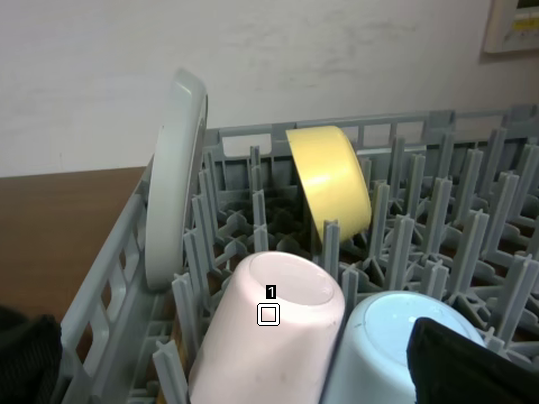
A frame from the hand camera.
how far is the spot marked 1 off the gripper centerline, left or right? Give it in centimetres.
Right by 1.7 centimetres
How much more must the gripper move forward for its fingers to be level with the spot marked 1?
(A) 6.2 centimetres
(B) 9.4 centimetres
A
